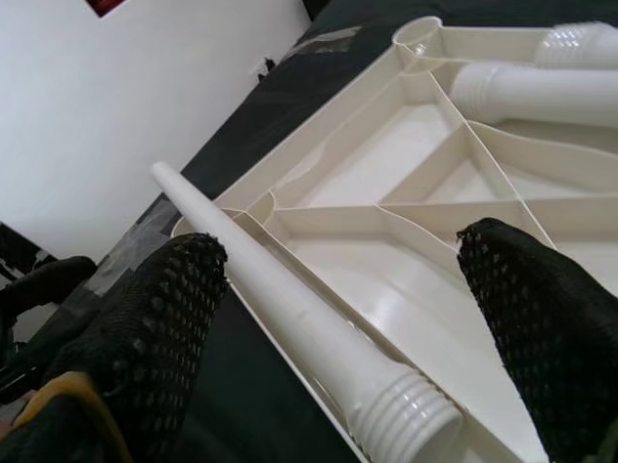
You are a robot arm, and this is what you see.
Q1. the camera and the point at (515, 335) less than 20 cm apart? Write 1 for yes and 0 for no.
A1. 1

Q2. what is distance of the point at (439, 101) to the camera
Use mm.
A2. 284 mm.

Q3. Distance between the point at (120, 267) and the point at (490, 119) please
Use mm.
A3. 377 mm

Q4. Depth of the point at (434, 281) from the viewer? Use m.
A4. 0.198 m from the camera.

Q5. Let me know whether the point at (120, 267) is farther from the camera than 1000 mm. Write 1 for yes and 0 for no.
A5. 0

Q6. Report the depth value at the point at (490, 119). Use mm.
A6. Somewhere near 240 mm.

